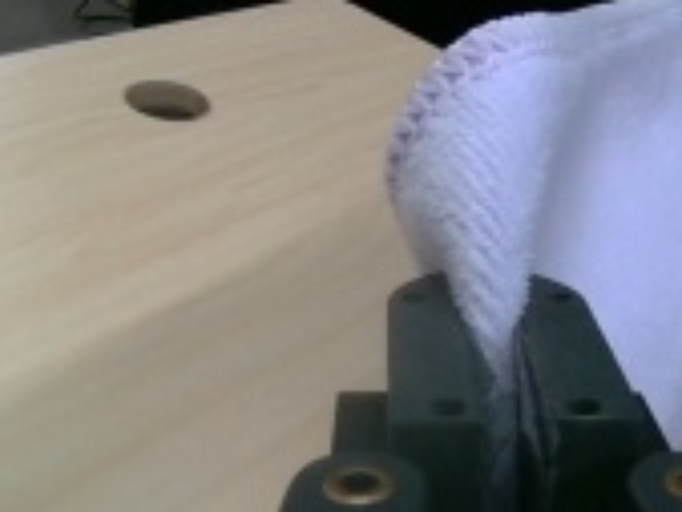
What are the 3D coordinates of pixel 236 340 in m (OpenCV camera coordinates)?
(-0.044, 0.036, 0.374)

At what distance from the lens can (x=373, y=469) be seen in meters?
0.07

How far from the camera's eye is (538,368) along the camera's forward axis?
0.09 meters

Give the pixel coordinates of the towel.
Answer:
(667, 187)

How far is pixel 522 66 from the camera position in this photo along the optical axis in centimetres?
14.8

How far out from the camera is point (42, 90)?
1.658ft

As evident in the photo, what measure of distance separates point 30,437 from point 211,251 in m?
0.14

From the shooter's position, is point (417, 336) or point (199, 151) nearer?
point (417, 336)

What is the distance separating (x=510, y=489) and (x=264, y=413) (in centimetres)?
26.2

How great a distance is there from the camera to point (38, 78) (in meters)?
0.52

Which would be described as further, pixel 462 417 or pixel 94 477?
pixel 94 477

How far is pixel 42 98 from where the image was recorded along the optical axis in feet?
1.63

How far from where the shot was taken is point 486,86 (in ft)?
0.45

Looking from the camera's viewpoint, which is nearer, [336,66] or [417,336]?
[417,336]

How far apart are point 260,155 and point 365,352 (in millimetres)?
163

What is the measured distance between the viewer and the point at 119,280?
0.39 metres

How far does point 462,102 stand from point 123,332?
261 mm

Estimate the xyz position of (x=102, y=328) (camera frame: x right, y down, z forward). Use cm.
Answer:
(-9.7, 3.0, 36.3)
